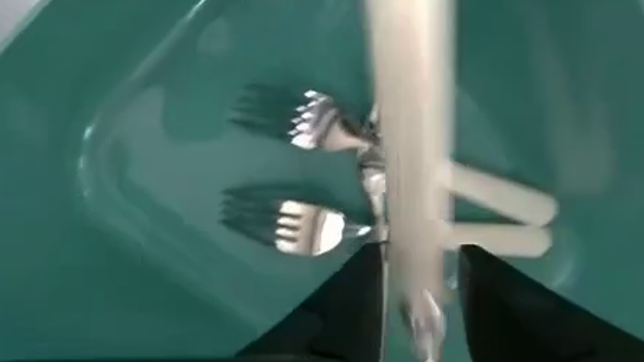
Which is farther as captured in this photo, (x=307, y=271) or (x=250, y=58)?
(x=307, y=271)

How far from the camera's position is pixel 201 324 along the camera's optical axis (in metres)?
0.216

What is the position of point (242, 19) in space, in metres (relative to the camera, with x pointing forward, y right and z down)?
(0.199, -0.032, -0.066)

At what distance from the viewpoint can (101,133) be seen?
0.210 meters

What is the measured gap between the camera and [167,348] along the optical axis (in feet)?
0.643

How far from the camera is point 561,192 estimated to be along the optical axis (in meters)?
0.213

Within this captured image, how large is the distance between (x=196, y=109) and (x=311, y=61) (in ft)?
0.175

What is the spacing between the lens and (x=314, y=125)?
0.214m

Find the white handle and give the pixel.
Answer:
(409, 5)

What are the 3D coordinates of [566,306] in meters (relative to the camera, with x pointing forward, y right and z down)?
(0.070, 0.038, 0.020)

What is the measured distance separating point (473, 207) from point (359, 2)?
0.111 meters

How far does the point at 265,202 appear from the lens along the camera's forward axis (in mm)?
227

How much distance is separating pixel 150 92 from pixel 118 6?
34mm

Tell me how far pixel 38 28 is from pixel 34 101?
0.093 ft

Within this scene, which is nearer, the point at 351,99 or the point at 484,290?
the point at 484,290

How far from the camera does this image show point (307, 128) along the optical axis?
0.702 ft

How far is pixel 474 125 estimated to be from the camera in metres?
0.226
